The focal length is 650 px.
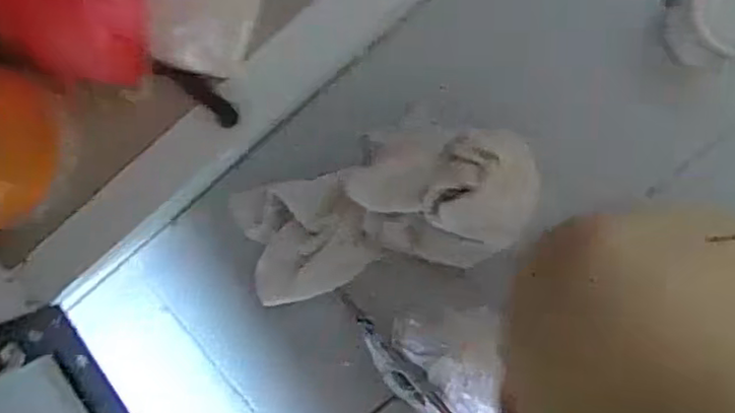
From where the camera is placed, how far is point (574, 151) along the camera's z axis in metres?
0.629

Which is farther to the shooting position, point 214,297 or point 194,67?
point 214,297

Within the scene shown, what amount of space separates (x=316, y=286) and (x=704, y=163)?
1.306ft

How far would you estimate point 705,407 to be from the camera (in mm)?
262

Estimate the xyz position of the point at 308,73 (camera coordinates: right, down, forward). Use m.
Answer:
(-0.059, -0.132, 0.647)

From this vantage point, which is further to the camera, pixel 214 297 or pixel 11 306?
pixel 214 297

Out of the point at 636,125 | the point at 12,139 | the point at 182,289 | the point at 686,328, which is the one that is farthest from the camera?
the point at 182,289

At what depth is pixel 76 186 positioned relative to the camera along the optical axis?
0.639 meters

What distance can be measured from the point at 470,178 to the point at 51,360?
16.81 inches

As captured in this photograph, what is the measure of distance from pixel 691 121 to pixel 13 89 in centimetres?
60.6

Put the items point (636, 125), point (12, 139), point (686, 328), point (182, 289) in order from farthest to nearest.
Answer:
point (182, 289)
point (636, 125)
point (12, 139)
point (686, 328)

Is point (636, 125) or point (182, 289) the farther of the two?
point (182, 289)

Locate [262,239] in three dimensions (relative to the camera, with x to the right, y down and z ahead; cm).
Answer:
(-11.1, 3.5, 68.9)

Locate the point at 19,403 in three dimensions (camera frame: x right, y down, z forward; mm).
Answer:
(-296, 168, 558)

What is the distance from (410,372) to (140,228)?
1.044 ft

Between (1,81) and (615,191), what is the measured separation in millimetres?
548

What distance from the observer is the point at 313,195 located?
0.666 metres

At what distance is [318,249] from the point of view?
0.673 m

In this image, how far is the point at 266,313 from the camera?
0.701 metres

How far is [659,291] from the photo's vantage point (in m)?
0.272

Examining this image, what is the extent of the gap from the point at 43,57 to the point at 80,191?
14.4cm

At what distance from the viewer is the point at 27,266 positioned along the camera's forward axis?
0.636 meters

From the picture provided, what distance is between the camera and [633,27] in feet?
2.016
